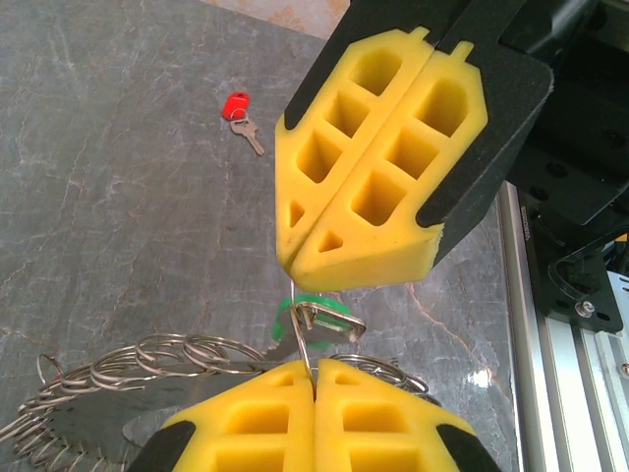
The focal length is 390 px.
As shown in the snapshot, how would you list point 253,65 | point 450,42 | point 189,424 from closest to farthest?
1. point 189,424
2. point 450,42
3. point 253,65

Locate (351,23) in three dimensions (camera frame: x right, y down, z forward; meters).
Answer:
(0.010, -0.053, 0.095)

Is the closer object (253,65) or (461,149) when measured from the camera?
(461,149)

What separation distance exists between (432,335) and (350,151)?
0.23m

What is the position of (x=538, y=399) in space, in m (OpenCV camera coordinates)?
(0.161, 0.115, 0.270)

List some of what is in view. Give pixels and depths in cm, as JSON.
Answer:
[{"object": "red key", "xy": [235, 106], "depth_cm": 39.8}]

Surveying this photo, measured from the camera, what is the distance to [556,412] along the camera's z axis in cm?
26.6

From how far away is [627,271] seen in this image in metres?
0.36

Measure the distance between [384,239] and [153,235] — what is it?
24.4cm

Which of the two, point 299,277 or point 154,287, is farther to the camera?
point 154,287

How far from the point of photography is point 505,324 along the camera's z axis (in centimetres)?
30.1

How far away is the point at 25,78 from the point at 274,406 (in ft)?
1.44

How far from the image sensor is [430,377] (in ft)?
0.86

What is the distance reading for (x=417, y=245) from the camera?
0.08 m

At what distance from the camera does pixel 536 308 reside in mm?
318

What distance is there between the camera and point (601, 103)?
94 millimetres

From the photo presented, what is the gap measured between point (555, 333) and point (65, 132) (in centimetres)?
44.4

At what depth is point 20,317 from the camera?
0.773 feet
